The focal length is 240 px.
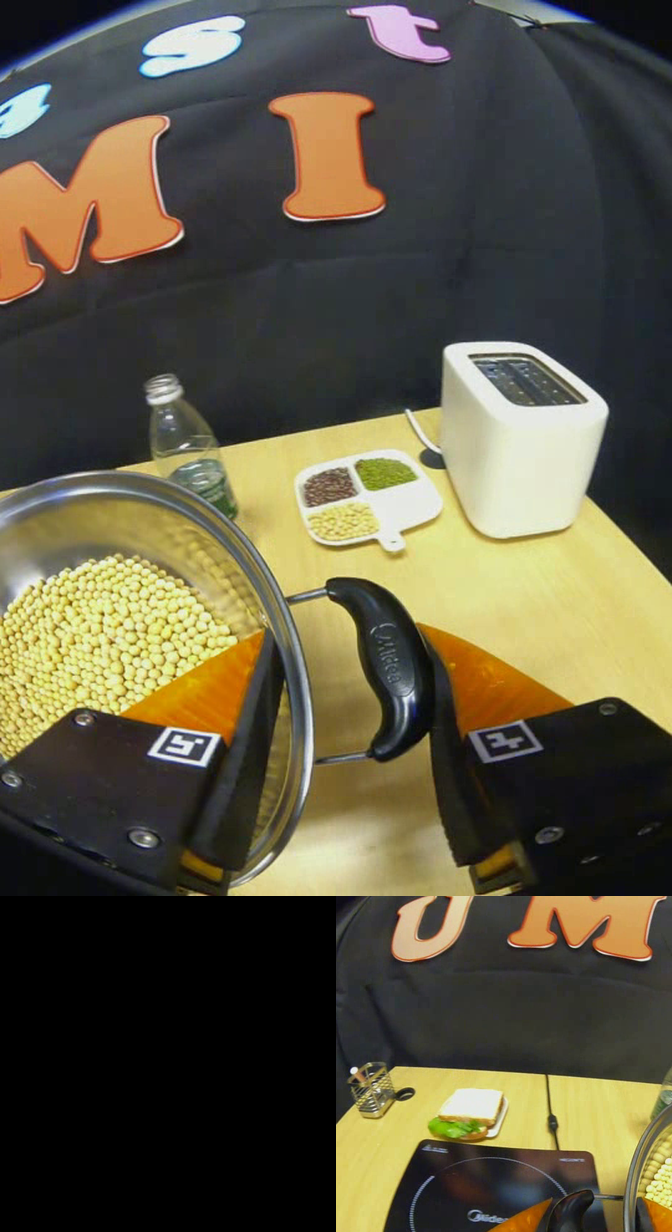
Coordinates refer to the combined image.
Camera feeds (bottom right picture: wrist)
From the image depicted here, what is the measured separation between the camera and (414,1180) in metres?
0.282

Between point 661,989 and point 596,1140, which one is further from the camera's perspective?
point 661,989

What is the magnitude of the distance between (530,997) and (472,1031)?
0.205 metres

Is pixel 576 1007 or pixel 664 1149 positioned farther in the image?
pixel 576 1007

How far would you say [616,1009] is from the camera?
1.819 feet

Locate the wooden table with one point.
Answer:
[360, 1160]

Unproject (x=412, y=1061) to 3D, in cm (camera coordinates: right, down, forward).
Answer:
(-34.1, -2.2, 80.5)

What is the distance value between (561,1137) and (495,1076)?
30.5cm

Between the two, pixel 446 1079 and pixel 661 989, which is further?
pixel 446 1079

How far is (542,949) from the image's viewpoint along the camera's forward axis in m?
0.524

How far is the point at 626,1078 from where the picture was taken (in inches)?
25.21

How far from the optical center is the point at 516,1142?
40.7cm

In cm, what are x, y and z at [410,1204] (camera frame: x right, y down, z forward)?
(-14.8, 19.2, 24.0)

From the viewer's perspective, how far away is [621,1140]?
38.2 centimetres

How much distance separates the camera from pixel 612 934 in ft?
1.492

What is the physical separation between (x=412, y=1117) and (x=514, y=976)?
45.2 centimetres

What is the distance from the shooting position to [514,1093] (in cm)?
56.8

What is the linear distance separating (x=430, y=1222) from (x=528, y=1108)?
13.76 inches
